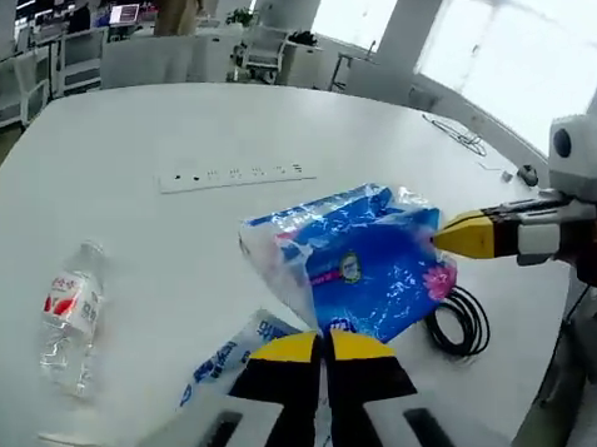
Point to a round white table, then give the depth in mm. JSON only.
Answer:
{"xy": [104, 168], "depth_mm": 374}

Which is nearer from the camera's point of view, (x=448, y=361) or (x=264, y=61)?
(x=448, y=361)

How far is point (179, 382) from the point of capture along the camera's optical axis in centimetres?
19.7

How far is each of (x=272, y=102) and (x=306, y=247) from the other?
2.508ft

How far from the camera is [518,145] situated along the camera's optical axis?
4.991ft

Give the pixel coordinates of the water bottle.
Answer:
(69,316)

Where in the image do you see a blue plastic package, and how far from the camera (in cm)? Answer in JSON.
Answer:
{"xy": [353, 261], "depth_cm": 14.2}

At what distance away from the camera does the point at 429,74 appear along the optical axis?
2.154m

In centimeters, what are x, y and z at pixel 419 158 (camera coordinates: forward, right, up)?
(73.5, 37.2, 20.1)

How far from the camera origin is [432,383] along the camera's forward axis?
0.241 meters

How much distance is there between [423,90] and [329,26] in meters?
2.310

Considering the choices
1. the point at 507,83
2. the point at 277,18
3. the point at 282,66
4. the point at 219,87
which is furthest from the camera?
the point at 277,18

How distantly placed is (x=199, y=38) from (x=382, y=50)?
8.356 feet

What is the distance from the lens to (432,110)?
216.3 cm

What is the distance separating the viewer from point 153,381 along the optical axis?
7.45 inches

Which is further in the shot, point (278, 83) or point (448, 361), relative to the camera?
point (278, 83)

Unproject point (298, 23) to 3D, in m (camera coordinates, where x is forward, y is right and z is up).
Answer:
(3.829, -0.097, 3.657)

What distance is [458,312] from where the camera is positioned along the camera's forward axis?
32.2cm

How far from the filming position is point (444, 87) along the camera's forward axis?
6.589 ft

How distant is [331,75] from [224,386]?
370.5 cm

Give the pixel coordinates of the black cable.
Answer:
(466, 324)
